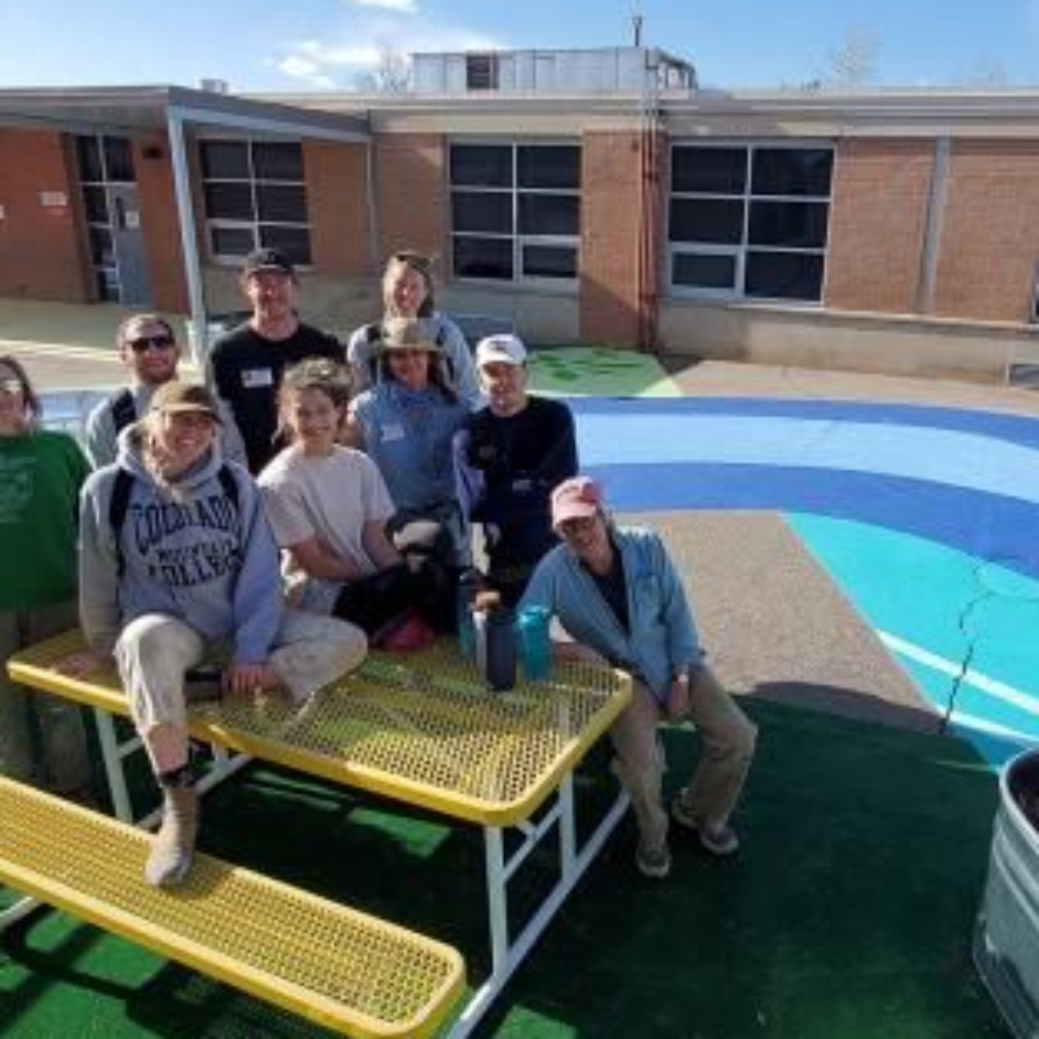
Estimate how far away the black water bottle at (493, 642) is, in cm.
305.3
